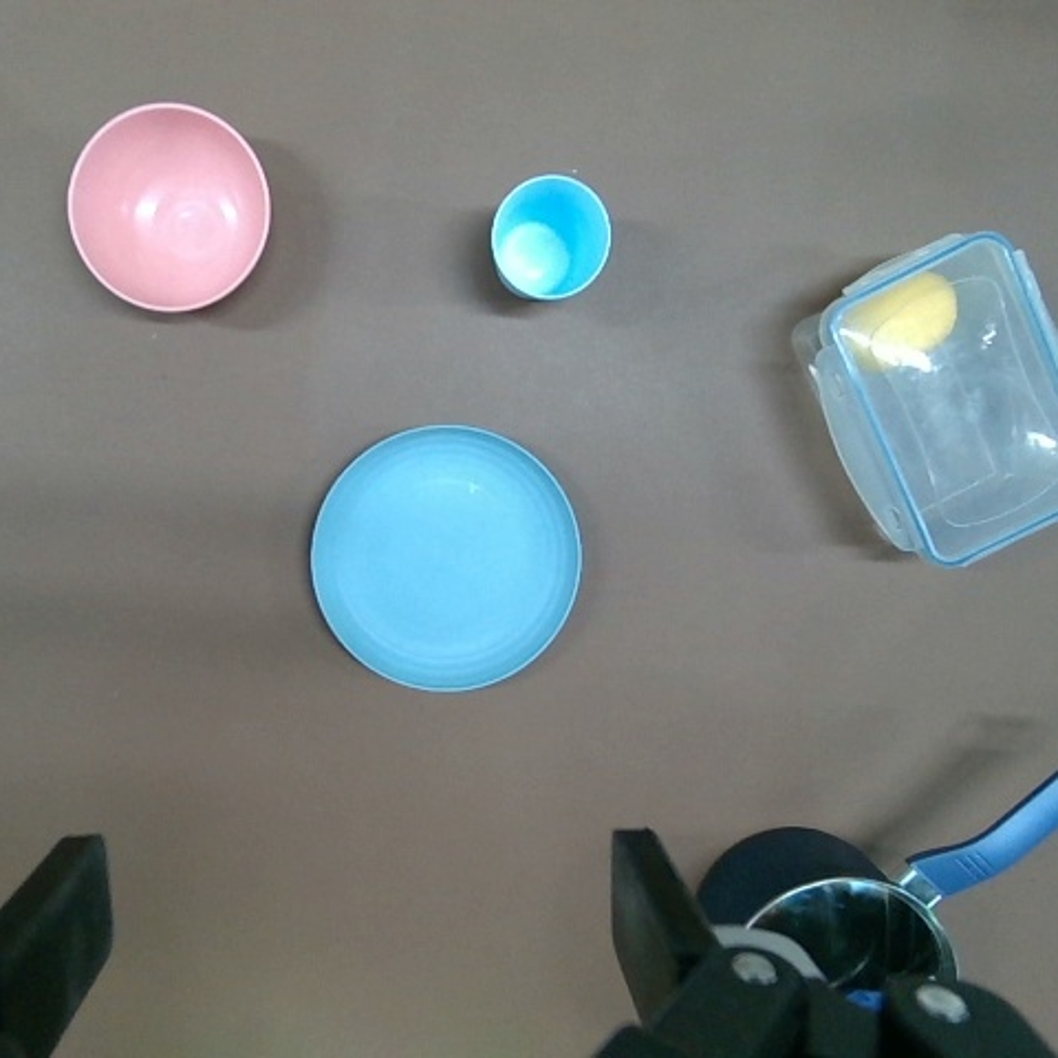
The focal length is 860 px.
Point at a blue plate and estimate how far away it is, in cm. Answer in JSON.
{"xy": [446, 556], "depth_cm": 64.9}
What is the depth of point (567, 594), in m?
0.646
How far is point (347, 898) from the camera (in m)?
0.693
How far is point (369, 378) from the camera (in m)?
0.637
